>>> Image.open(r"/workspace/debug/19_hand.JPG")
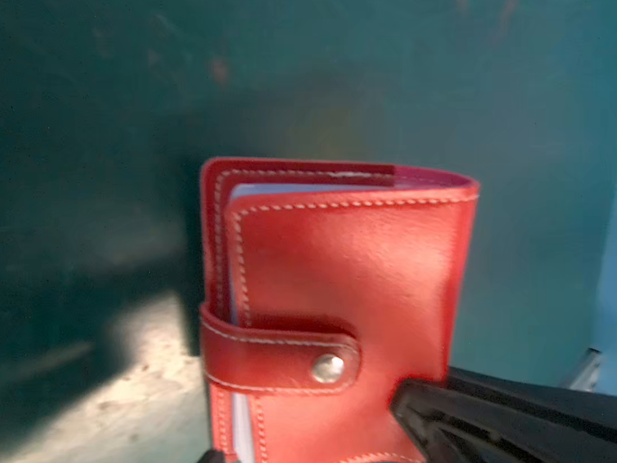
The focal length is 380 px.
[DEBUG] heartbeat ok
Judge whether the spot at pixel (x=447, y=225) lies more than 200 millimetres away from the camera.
No.

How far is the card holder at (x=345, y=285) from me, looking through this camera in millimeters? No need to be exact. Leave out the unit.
106

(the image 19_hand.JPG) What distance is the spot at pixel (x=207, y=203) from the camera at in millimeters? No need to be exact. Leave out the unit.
104

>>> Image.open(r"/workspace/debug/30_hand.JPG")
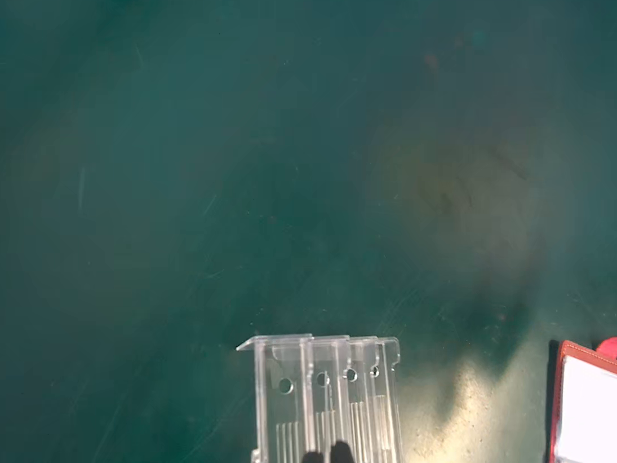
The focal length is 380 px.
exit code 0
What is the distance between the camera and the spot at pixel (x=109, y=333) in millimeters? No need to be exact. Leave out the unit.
215

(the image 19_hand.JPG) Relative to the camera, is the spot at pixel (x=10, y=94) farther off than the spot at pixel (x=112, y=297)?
No.

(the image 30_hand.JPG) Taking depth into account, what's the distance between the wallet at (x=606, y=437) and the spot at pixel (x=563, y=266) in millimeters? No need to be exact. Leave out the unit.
121

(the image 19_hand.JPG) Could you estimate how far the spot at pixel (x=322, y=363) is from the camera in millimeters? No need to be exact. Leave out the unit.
107

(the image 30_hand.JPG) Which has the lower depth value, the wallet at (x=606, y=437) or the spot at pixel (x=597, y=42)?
wallet at (x=606, y=437)

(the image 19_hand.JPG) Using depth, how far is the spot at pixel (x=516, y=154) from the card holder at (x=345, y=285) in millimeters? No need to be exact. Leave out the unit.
191

